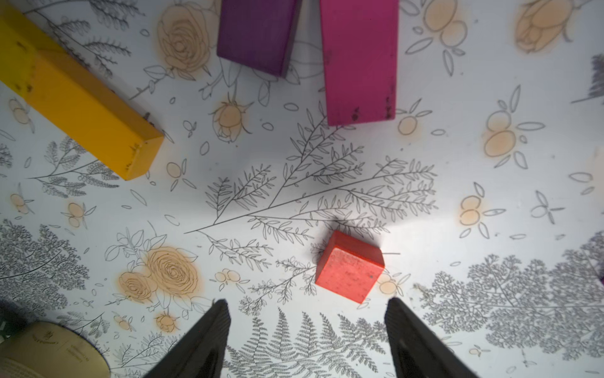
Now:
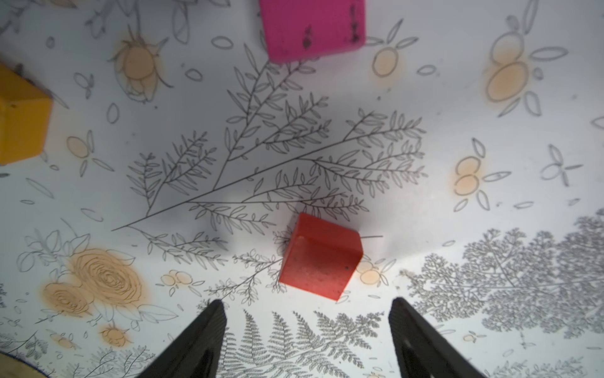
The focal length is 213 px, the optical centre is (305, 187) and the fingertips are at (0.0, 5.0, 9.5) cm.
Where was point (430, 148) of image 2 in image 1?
[440, 187]
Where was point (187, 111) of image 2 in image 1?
[258, 150]
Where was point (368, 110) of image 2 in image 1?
[393, 157]
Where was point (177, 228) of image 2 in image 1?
[235, 235]
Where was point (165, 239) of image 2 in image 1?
[225, 243]
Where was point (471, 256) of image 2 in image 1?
[474, 276]
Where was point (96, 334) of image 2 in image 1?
[151, 319]
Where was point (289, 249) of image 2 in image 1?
[324, 257]
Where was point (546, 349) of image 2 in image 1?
[547, 369]
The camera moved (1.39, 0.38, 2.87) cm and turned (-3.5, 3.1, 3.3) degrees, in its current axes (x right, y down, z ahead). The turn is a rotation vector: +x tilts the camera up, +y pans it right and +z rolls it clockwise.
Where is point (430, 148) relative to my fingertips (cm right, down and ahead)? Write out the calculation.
Same point in image 1: (440, 187)
Lens distortion: small, but non-square pixels can throw off triangulation
Depth ~ 8.4 cm
Right of the camera = (x - centre x) * depth / focal length = (430 - 305) * 8.4 / 213 = 4.9 cm
Down from the camera = (y - centre y) * depth / focal length = (148 - 187) * 8.4 / 213 = -1.5 cm
From the fingertips = (right, down, depth) - fingertips = (4.9, -1.5, 8.4) - (0.0, 5.0, 9.5) = (4.9, -6.5, -1.1) cm
Between the fingers? no
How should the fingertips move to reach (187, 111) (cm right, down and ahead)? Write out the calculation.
Same point in image 1: (258, 150)
Lens distortion: small
Corrected for the turn = (258, 150) rotated by (3.5, -3.1, -3.3) degrees = (243, 139)
Shift in x = 243 - 187 = 56 px
Pixels from centre = 243 - 305 = -62 px
Depth = (focal length * move right - pixels from centre * move ahead) / shift = (213 * 1.39 - (-62) * 2.87) / 56 = (296.07 - (-177.94)) / 56 = 474.01 / 56 = 8.5 cm
Right of the camera = (x - centre x) * depth / focal length = (187 - 305) * 8.5 / 213 = -4.7 cm
Down from the camera = (y - centre y) * depth / focal length = (111 - 187) * 8.5 / 213 = -3.0 cm
From the fingertips = (right, down, depth) - fingertips = (-4.7, -3.0, 8.5) - (0.0, 5.0, 9.5) = (-4.7, -8.0, -1.0) cm
Between the fingers? no
